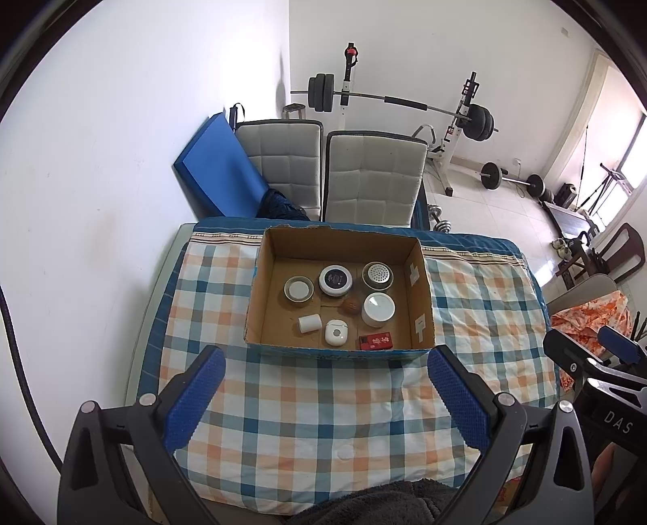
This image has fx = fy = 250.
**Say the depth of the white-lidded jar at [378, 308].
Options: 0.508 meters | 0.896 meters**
0.508 meters

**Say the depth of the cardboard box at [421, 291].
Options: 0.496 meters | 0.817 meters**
0.496 meters

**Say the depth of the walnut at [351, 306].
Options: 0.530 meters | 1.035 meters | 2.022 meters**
0.530 meters

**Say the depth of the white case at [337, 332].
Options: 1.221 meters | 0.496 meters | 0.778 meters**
0.496 meters

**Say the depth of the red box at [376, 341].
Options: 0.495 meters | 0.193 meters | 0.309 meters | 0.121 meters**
0.495 meters

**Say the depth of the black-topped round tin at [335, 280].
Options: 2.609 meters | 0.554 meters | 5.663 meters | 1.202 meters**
0.554 meters

